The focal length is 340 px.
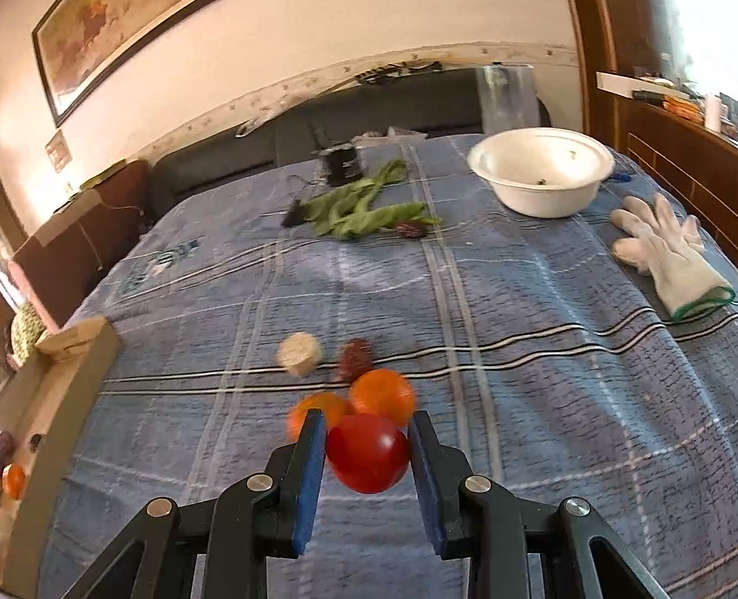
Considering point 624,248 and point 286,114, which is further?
point 286,114

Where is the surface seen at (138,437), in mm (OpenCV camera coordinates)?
(-170, 97, 191)

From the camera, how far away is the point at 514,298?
0.667 feet

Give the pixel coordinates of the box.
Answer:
[68, 392]

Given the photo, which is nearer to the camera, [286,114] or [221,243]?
[221,243]

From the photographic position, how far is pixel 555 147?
1.022 feet

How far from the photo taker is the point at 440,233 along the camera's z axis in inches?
11.92

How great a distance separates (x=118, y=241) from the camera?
135.3cm

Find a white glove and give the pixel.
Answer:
[668,255]

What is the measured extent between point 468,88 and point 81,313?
51.80 inches

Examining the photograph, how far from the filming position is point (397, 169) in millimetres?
431

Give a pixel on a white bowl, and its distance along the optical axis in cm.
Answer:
(542, 170), 32.5 cm

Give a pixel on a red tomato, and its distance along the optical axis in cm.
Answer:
[368, 452], 10.4 cm

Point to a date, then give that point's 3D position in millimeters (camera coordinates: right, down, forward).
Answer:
(356,358), at (-7, 34, 194)

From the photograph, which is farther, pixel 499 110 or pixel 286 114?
pixel 286 114

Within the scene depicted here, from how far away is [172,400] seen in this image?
213mm

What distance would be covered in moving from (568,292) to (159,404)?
1.031 ft

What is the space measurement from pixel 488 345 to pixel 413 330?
49mm

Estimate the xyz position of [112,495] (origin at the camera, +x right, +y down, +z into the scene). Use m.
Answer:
(-0.179, 0.130, 0.152)

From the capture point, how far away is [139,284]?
40.3 centimetres

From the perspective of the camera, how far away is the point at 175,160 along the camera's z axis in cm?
138.9

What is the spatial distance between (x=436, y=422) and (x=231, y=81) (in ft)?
5.728
